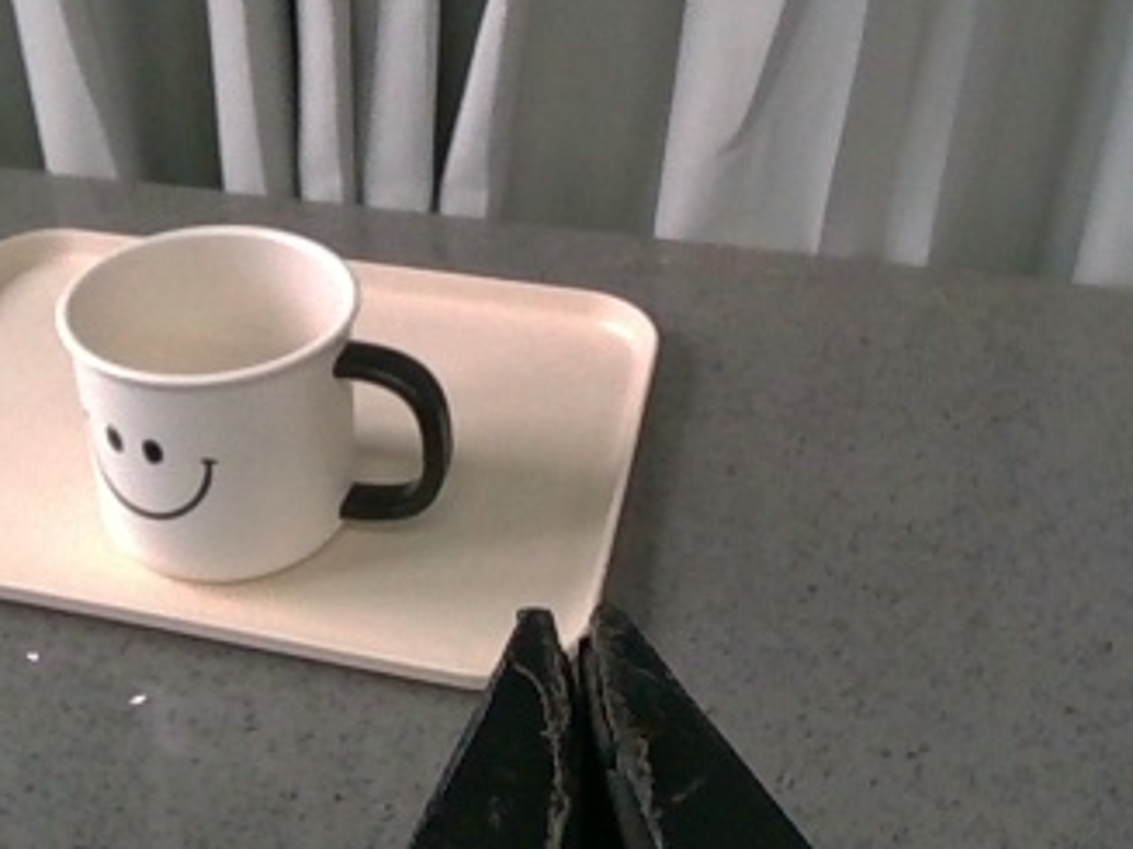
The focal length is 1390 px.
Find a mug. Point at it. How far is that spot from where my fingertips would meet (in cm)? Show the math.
Where the fingertips would meet: pixel (570, 649), depth: about 10.0 cm
Mug: pixel (258, 452), depth: about 42.3 cm
Ahead = object depth - fingertip depth = 42.3 - 10.0 = 32.3 cm
Right of the fingertips: about -7.0 cm
Down from the fingertips: about 1.2 cm
Total distance = sqrt(ahead^2 + right^2 + down^2) = sqrt(32.3^2 + (-7.0)^2 + 1.2^2) = 33.1 cm
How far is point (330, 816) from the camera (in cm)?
38.1
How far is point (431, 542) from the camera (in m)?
0.475
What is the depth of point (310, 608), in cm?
44.7
